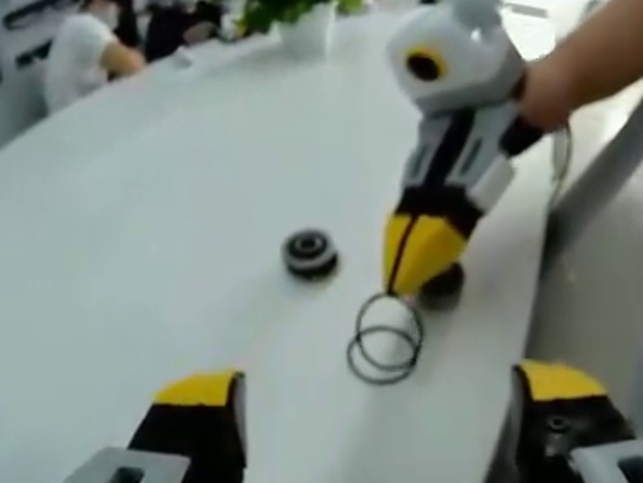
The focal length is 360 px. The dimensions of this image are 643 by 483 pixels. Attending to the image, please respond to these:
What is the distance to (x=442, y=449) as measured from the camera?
0.17 m

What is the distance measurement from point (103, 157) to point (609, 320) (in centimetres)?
68.2

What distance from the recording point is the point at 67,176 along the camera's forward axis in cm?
48.2

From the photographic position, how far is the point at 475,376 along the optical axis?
202mm

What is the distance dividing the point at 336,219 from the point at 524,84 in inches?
7.76

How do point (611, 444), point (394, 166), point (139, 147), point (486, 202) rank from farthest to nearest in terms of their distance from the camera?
point (139, 147) → point (394, 166) → point (486, 202) → point (611, 444)

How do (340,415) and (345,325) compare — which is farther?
(345,325)

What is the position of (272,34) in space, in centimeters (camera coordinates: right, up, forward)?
(-19.7, 72.0, 112.8)

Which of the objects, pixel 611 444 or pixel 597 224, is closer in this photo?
pixel 611 444

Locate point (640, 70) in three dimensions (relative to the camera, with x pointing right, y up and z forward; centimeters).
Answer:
(24.3, 12.8, 17.4)

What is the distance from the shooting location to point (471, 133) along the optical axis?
198 mm

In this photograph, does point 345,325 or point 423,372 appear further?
point 345,325

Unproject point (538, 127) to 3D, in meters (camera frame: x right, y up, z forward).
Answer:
(0.153, 0.080, 0.215)

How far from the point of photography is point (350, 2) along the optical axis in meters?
0.74

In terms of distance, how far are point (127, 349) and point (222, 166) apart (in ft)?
0.84

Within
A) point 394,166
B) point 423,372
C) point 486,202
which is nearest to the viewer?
point 486,202

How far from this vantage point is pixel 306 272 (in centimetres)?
26.9

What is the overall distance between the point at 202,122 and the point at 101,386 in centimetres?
45.2

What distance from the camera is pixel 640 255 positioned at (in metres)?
0.20

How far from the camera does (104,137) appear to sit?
0.58 metres

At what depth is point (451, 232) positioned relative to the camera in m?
0.19

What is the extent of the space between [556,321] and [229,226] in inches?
12.12

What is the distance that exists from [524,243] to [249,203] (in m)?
0.26
